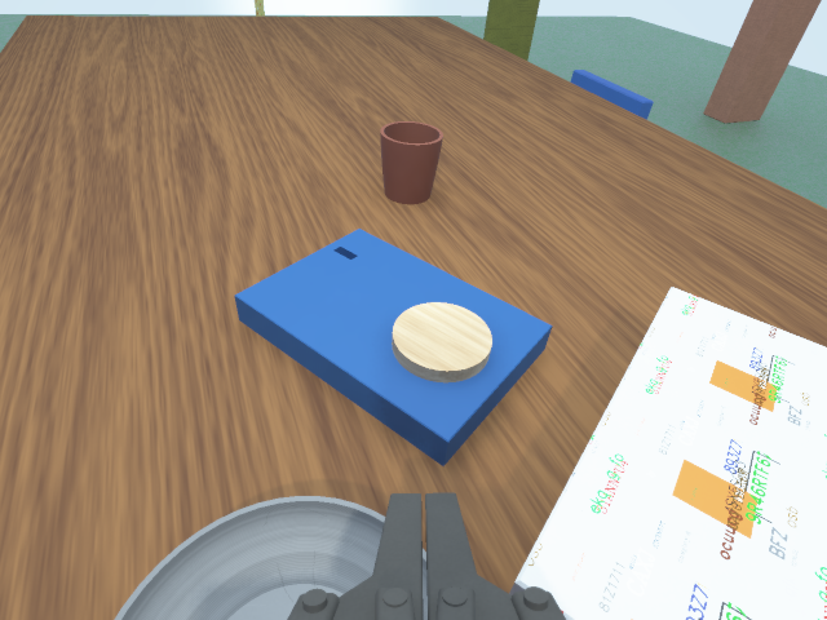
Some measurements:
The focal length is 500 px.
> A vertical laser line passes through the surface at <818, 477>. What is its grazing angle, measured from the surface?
~90°.
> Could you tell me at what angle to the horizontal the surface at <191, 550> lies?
~65°.
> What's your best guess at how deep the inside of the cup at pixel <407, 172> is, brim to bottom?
~4.5 cm.
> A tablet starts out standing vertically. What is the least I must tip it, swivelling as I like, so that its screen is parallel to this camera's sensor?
~40°.
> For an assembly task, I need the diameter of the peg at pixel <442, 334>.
~4.7 cm.
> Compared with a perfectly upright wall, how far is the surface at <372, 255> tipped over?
~90°.
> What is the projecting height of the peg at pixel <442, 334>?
~0.8 cm.
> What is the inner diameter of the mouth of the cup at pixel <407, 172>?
~4.1 cm.
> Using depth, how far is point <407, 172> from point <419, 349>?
~17.9 cm.
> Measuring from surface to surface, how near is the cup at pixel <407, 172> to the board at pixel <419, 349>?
~7.1 cm.
